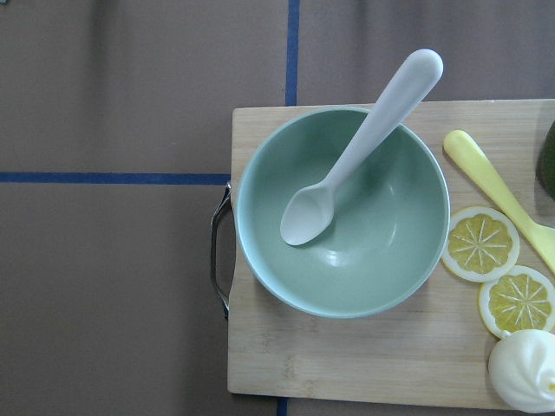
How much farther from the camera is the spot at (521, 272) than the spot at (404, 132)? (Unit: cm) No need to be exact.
6 centimetres

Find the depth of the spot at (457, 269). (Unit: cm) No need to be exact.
32 centimetres

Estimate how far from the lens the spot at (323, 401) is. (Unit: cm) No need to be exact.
33 centimetres

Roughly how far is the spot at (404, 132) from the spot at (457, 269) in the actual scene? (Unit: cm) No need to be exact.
13 centimetres

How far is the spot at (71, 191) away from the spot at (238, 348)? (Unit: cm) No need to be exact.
21 centimetres

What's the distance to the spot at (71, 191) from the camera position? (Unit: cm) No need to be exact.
38 centimetres

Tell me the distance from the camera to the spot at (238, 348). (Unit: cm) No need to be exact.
33 centimetres

